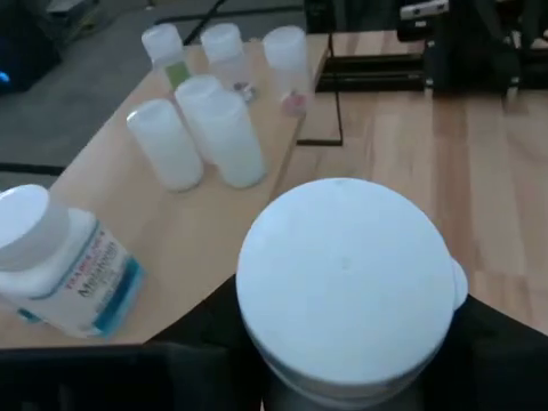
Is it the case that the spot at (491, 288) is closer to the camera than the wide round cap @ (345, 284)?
no
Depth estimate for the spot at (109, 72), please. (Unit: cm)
283.6 cm from the camera.
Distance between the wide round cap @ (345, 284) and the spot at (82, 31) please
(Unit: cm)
418.1 cm
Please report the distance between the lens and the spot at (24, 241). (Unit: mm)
Roughly 163 mm from the viewpoint.
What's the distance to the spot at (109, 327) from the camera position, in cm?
Around 20.7 cm.
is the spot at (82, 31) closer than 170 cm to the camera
no
